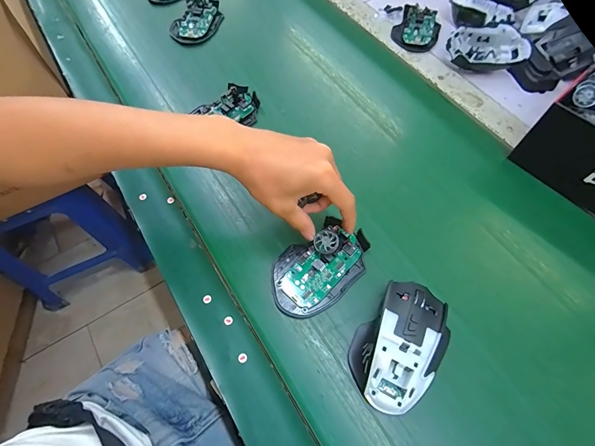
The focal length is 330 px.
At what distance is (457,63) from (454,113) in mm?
92

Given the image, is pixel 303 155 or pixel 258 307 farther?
pixel 258 307

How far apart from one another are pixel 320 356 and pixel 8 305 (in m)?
1.014

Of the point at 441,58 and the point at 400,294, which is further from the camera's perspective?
the point at 441,58

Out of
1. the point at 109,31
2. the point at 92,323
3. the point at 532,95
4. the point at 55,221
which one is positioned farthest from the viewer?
the point at 55,221

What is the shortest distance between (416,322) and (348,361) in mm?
73

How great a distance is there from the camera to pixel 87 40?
1.787 feet

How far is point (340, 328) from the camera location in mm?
330

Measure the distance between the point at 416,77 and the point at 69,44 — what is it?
1.824 feet

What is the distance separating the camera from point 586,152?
0.364 meters

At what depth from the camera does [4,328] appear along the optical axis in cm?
89.6

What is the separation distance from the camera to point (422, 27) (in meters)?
0.551

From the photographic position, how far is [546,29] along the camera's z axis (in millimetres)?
511

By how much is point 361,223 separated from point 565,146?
242 millimetres

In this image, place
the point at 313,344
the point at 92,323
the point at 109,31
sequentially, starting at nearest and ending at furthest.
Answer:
1. the point at 313,344
2. the point at 109,31
3. the point at 92,323

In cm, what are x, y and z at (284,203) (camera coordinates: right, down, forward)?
(-1.1, -1.8, 29.9)

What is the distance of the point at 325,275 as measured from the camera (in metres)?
0.346

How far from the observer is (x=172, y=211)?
390 mm

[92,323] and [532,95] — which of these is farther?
[92,323]

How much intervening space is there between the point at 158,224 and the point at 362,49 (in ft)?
1.459

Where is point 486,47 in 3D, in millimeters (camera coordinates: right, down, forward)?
(290, -269, 511)

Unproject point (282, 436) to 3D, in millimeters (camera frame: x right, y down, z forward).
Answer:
(-13, 184, 287)

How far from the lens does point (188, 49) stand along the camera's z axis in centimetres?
53.7
